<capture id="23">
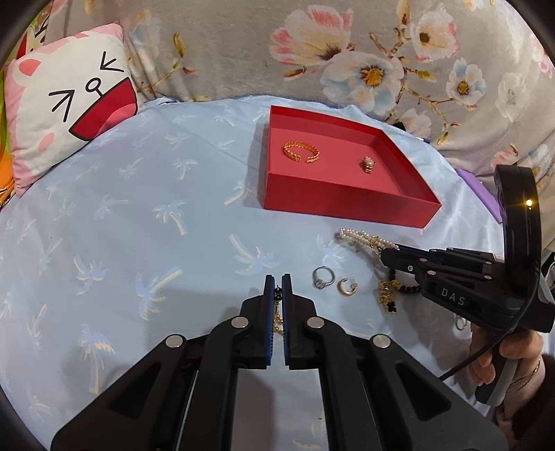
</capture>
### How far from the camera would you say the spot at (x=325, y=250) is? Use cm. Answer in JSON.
{"estimate_cm": 21}

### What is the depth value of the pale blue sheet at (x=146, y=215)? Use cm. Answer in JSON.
{"estimate_cm": 20}

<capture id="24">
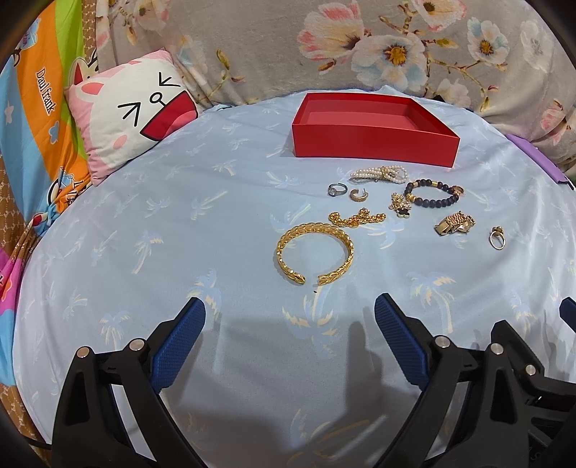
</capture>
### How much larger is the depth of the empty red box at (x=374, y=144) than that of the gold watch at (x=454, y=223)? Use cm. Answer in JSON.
{"estimate_cm": 10}

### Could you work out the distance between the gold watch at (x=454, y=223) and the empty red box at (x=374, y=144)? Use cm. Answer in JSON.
{"estimate_cm": 15}

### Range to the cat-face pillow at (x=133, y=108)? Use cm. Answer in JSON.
{"estimate_cm": 38}

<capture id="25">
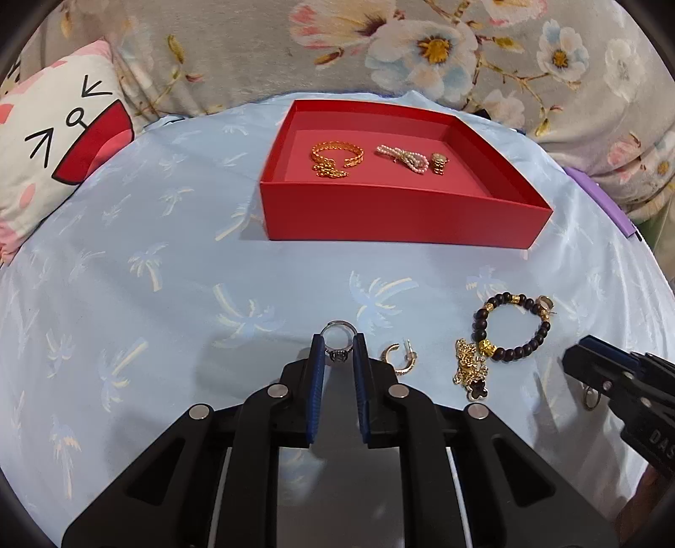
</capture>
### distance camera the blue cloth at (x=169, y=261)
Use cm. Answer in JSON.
{"estimate_cm": 17}

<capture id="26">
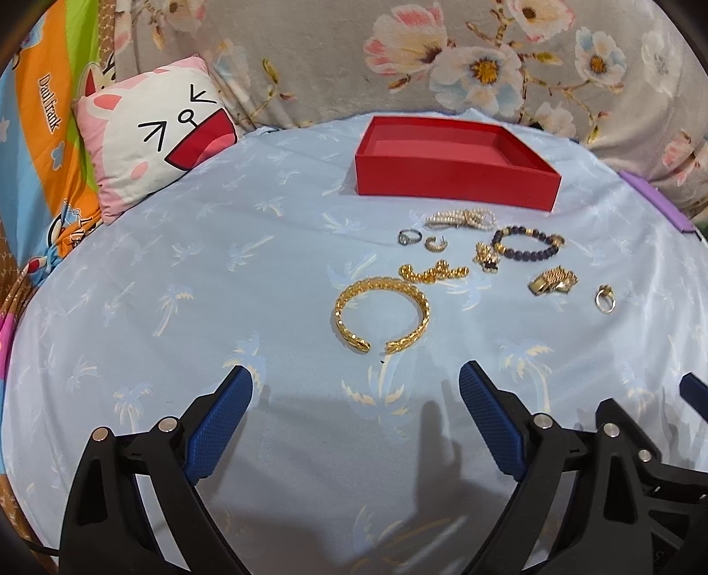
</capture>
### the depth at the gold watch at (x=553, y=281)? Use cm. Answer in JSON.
{"estimate_cm": 17}

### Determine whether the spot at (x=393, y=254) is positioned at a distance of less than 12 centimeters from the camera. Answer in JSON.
{"estimate": false}

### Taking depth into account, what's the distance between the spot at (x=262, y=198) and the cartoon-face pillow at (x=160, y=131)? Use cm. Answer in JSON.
{"estimate_cm": 33}

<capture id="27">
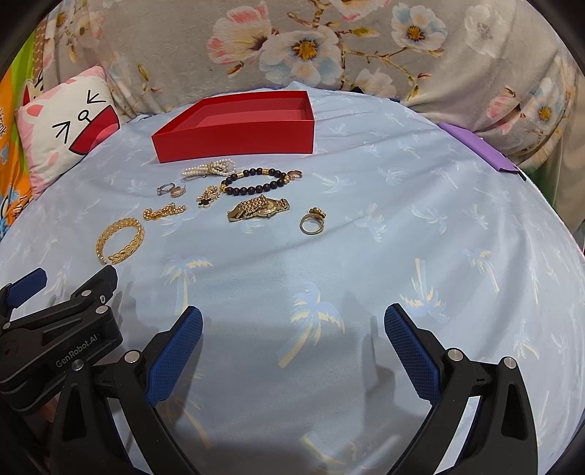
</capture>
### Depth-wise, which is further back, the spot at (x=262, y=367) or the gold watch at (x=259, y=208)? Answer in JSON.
{"estimate": "gold watch at (x=259, y=208)"}

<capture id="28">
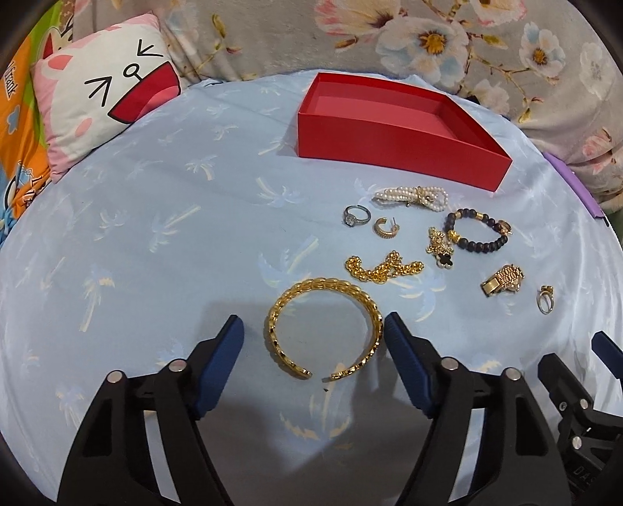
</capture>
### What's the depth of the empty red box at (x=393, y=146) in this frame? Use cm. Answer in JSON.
{"estimate_cm": 21}

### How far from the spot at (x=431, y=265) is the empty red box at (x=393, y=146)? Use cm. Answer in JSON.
{"estimate_cm": 12}

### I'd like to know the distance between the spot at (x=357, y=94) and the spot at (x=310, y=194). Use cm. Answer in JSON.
{"estimate_cm": 30}

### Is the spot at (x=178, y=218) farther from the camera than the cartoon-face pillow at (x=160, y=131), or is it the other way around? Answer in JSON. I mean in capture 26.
{"estimate": "cartoon-face pillow at (x=160, y=131)"}

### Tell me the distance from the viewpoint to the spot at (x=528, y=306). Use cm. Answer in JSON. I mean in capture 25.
{"estimate_cm": 16}

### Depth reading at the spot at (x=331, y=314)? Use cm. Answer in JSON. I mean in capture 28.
{"estimate_cm": 13}

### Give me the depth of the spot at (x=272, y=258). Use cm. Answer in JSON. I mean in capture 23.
{"estimate_cm": 19}

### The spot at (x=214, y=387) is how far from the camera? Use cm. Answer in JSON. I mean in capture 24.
{"estimate_cm": 11}

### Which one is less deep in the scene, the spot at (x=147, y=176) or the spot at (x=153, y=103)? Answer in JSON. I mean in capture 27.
{"estimate": "spot at (x=147, y=176)"}

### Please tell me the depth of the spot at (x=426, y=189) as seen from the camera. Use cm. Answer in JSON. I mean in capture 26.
{"estimate_cm": 28}

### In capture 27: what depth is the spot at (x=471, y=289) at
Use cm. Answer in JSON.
{"estimate_cm": 14}

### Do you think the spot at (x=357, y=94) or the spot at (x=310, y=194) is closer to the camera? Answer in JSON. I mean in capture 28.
{"estimate": "spot at (x=310, y=194)"}

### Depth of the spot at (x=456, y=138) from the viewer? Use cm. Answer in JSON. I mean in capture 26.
{"estimate_cm": 43}

